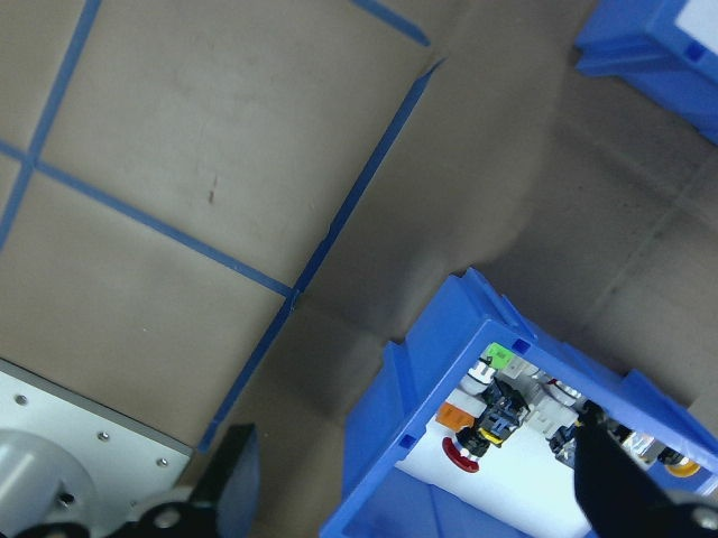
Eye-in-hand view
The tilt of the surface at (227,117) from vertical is 90°.
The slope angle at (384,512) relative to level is 87°.
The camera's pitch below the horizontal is 73°.
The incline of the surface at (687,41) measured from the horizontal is 6°.
